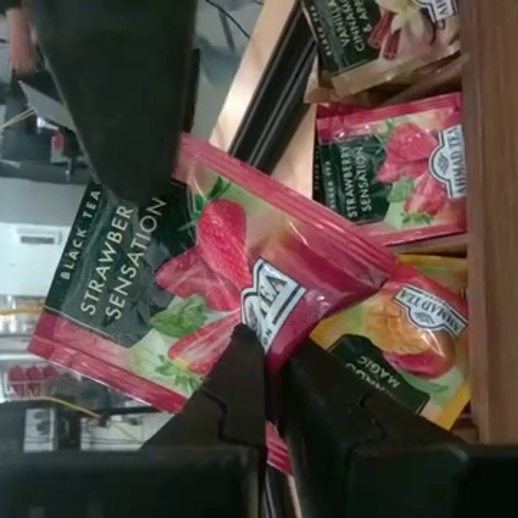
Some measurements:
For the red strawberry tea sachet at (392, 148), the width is 6.3 cm.
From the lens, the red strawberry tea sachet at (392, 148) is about 22.2 cm away.
